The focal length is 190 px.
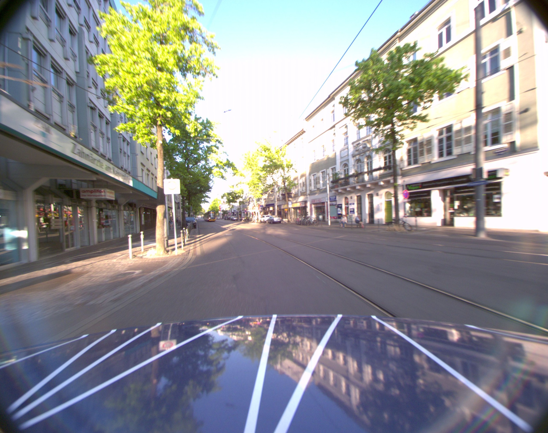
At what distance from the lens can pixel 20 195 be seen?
22.0 ft

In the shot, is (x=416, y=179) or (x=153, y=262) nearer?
(x=153, y=262)

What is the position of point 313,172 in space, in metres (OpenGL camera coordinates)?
(6.16, 7.35, -30.62)

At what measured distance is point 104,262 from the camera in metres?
7.49

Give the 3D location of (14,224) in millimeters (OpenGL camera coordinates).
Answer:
(-8996, -217, -6656)

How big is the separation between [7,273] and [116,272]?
3.47m

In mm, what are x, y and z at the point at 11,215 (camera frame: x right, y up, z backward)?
(-9115, 94, -6667)

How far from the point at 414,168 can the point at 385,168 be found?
2.16 metres

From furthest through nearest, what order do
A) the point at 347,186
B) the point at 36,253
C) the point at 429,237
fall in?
the point at 347,186 > the point at 429,237 > the point at 36,253

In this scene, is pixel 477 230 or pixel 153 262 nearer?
pixel 153 262

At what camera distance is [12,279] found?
5502mm

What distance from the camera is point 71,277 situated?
5.58 metres

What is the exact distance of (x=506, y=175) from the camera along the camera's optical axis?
1126 cm

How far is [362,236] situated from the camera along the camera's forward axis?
13186mm

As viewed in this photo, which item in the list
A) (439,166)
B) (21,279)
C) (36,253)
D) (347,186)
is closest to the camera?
(21,279)

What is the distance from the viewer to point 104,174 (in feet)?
25.4

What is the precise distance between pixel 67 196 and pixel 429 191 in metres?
23.3

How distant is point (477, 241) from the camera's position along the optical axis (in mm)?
9653

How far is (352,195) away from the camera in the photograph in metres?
23.1

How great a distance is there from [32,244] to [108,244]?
571 centimetres

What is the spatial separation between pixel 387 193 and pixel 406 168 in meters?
3.12

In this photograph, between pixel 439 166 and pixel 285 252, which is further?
pixel 439 166

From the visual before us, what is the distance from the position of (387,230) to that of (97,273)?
54.3 ft
